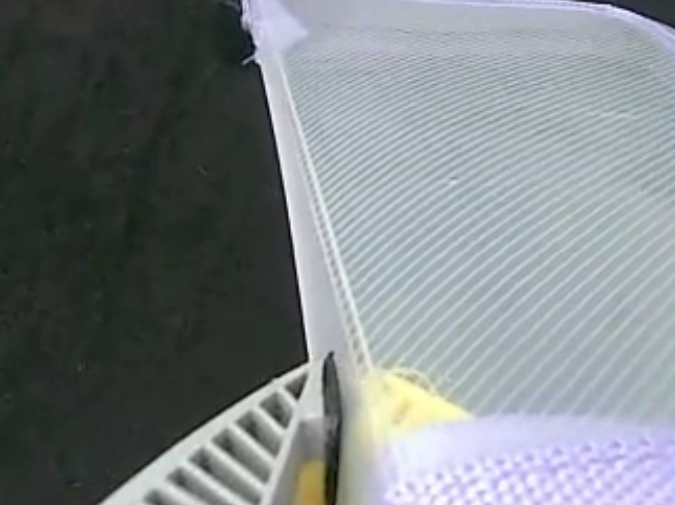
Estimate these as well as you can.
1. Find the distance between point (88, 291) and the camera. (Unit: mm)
around 244 millimetres
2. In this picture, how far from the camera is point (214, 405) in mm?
around 237 millimetres
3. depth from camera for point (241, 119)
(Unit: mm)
around 260 millimetres
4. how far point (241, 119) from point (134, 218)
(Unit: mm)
around 38 millimetres
